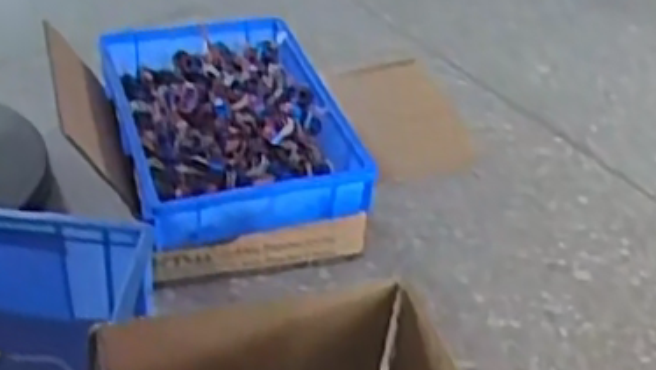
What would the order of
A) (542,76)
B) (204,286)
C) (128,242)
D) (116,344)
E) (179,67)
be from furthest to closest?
1. (542,76)
2. (179,67)
3. (204,286)
4. (128,242)
5. (116,344)

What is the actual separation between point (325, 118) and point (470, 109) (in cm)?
37.1

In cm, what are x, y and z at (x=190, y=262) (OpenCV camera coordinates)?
(-17.8, 10.0, 131.7)

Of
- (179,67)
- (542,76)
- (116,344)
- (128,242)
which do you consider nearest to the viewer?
(116,344)

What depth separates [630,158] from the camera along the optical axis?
5.317 ft

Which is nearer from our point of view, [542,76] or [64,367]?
[64,367]

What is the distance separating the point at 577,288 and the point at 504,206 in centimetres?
18.5

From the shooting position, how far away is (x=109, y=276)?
48.28 inches

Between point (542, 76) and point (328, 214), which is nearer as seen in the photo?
point (328, 214)

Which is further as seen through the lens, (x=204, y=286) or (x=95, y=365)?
(x=204, y=286)

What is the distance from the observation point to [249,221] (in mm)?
1244

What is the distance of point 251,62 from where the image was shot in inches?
57.27

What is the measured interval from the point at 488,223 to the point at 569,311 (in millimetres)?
195

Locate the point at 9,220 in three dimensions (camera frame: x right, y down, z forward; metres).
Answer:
(-0.377, 0.042, 1.202)

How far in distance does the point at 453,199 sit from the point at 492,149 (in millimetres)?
124

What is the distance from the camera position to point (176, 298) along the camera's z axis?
4.355ft

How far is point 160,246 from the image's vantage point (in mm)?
1276

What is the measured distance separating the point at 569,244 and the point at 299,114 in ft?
1.45

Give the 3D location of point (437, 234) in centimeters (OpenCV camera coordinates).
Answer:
(16.0, 7.2, 148.5)

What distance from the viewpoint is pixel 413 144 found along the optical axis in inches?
60.94

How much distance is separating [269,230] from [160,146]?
0.593 feet

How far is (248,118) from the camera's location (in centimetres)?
135.1

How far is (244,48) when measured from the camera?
4.866 feet
